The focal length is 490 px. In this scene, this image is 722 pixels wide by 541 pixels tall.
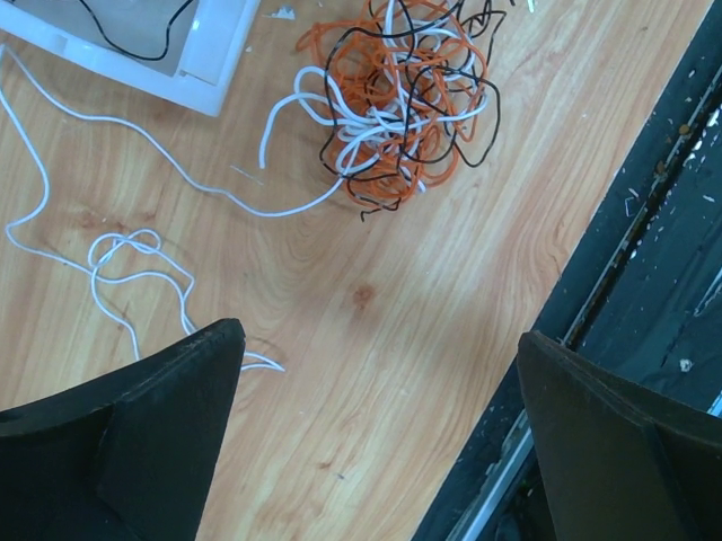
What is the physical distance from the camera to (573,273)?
1.079 feet

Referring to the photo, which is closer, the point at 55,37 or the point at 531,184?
the point at 55,37

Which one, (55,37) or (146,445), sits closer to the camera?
(146,445)

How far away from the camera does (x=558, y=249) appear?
317 millimetres

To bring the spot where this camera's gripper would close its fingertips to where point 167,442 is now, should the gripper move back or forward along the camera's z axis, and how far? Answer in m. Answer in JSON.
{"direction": "back", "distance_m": 0.049}

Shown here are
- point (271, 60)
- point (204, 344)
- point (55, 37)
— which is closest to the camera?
point (204, 344)

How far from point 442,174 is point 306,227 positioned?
3.58 inches

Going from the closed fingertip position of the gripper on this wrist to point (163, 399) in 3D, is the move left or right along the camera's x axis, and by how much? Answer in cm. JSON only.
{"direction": "left", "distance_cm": 4.5}

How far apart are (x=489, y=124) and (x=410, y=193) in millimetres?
69

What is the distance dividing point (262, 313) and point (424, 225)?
120 millimetres

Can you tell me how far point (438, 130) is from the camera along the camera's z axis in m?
0.272

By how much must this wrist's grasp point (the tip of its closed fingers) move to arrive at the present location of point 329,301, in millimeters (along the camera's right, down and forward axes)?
(-25, 0, 171)

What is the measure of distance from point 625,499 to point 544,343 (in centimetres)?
4.9

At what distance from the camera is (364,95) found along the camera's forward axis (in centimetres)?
24.6

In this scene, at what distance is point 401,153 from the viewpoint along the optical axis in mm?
250

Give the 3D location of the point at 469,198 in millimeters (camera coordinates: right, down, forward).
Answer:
(69, -45, 307)

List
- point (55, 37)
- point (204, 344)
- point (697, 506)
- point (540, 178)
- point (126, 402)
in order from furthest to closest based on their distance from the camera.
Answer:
point (540, 178) > point (55, 37) > point (204, 344) > point (126, 402) > point (697, 506)

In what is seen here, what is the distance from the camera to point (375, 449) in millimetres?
349

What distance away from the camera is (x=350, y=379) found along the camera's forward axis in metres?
0.334

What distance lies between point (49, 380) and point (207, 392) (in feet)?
0.881

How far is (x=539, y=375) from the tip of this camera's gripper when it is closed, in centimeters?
4.9

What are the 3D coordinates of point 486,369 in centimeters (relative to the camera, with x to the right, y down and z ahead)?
(8.8, 6.9, 33.7)

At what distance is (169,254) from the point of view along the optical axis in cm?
30.9

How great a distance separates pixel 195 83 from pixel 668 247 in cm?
30.9

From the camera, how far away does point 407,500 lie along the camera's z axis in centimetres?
36.1

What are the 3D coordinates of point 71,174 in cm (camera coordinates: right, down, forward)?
(-17.2, -5.7, 29.5)

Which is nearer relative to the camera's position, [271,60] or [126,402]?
[126,402]
